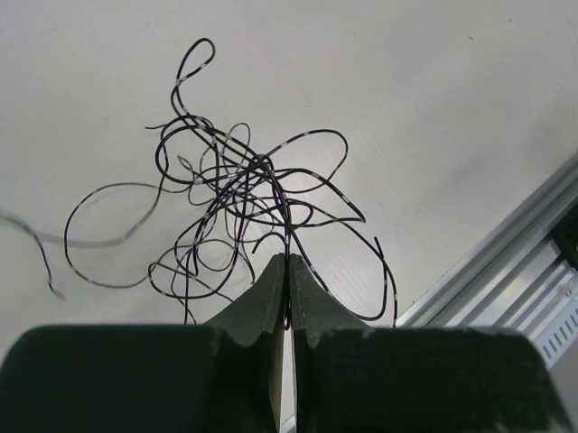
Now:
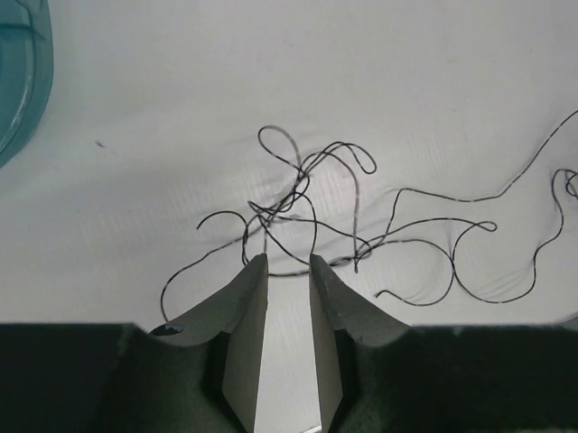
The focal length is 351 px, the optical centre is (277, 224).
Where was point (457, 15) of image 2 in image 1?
[278, 25]
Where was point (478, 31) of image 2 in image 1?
[301, 32]
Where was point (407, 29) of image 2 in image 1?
[238, 50]
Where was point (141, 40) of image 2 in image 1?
out of view
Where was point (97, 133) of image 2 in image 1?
out of view
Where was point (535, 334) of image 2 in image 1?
on the gripper
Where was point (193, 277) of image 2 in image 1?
hidden
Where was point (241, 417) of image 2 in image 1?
on the gripper
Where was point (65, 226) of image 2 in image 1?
out of view
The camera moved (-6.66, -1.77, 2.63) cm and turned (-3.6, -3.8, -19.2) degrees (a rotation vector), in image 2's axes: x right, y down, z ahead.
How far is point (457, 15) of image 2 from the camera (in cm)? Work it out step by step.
Match in image 1: (278, 25)
Lens distortion: too large to triangulate
Depth by eye ≈ 29.4 cm
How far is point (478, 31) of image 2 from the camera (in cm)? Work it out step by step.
Match in image 1: (301, 32)
Lens distortion: too large to triangulate
Depth by eye ≈ 29.8 cm
